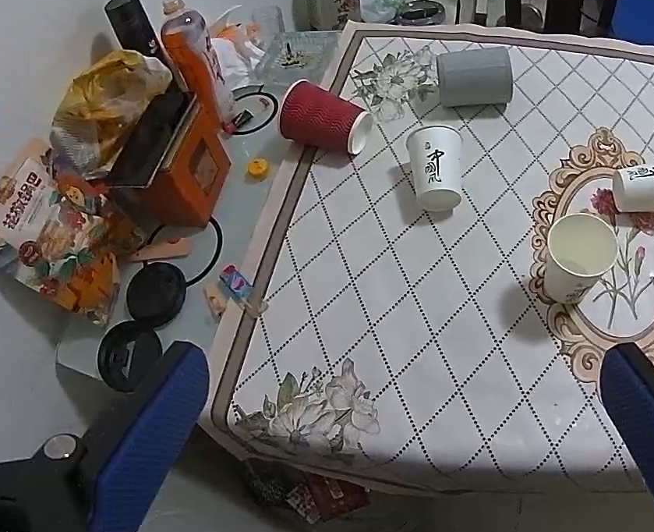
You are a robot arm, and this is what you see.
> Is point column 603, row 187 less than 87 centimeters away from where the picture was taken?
Yes.
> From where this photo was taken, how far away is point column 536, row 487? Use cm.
Around 43.0 centimeters.
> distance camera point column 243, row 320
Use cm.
Around 56.6 centimeters.
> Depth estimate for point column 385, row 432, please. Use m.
Around 0.466 meters.
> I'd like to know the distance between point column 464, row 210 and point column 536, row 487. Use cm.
Around 34.3 centimeters.
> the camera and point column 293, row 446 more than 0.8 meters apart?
No.
